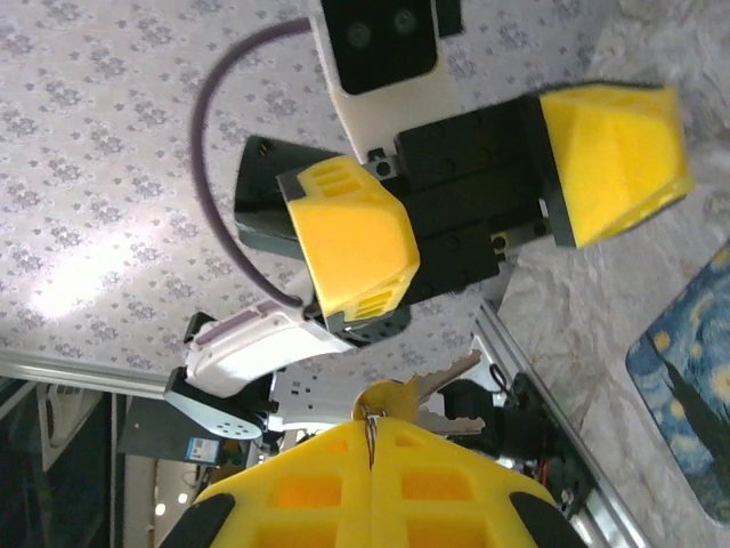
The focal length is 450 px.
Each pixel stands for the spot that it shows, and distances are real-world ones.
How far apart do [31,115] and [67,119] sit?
0.053 m

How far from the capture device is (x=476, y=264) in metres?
0.187

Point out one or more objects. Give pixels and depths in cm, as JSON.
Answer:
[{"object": "tin", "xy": [684, 365], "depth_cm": 29.0}]

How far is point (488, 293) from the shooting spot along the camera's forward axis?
2.721 feet

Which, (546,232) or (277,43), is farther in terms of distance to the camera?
(277,43)

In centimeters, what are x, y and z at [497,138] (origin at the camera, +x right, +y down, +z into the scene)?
(5.4, -5.6, 18.2)

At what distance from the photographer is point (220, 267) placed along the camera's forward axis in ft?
2.563

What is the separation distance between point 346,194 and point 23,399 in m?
3.890

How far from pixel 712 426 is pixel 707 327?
0.197ft

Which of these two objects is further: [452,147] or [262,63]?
[262,63]

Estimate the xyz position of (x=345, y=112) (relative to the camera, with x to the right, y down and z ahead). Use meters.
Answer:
(-0.009, -0.068, 0.186)

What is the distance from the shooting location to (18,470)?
10.594ft

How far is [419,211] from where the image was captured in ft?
0.601

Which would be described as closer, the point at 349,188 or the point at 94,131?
the point at 349,188

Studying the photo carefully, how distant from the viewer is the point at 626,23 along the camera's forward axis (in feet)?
1.797

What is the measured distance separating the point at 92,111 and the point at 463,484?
2.635 ft

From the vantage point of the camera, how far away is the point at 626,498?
409 millimetres

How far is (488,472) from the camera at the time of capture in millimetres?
68
